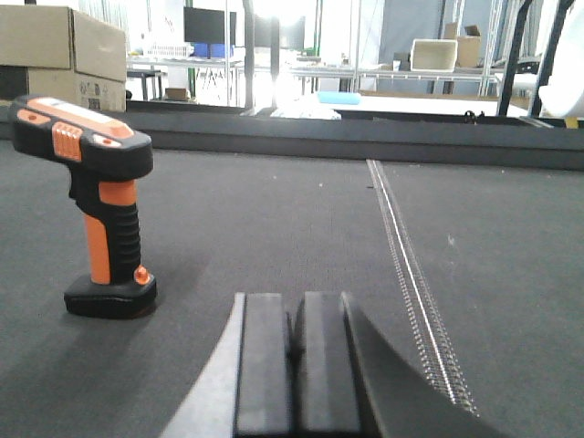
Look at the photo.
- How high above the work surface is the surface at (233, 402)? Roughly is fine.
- 18 centimetres
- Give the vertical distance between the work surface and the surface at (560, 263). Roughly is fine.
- 0 centimetres
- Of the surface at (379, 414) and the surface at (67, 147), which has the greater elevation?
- the surface at (379, 414)
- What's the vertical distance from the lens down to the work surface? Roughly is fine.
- 24 centimetres
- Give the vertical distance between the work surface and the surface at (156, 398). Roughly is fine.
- 0 centimetres
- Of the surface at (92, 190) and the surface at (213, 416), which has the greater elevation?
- the surface at (213, 416)
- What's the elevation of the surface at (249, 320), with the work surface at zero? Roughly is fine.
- 18 centimetres
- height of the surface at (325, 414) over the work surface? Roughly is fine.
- 18 centimetres
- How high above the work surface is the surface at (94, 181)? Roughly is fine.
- 13 centimetres
